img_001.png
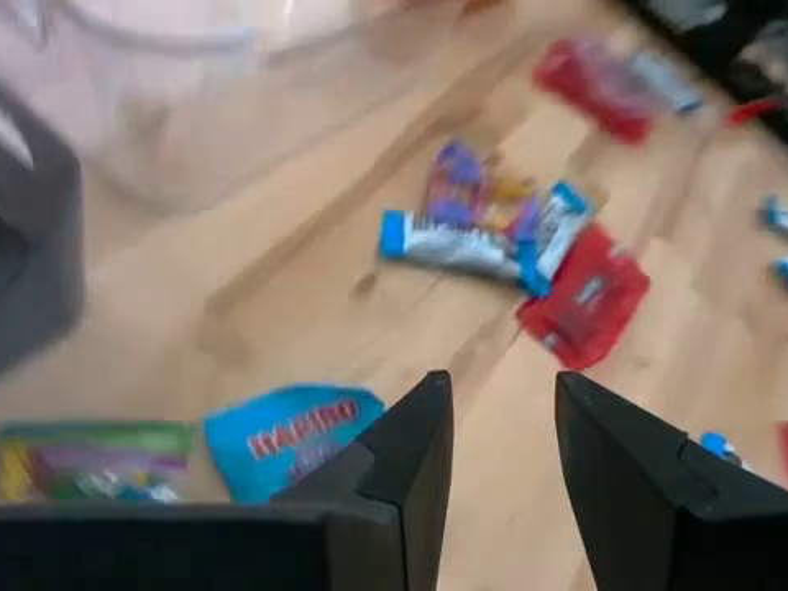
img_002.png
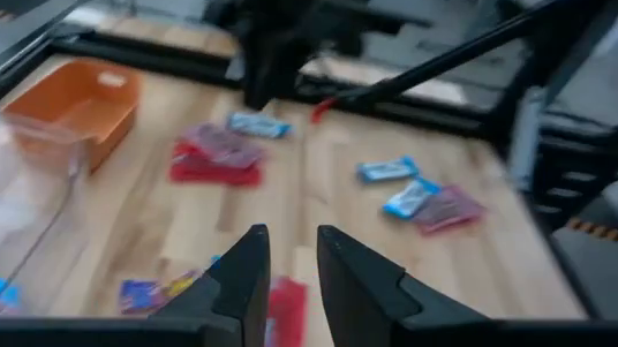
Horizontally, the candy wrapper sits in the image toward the right.
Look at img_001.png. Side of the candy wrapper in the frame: left.
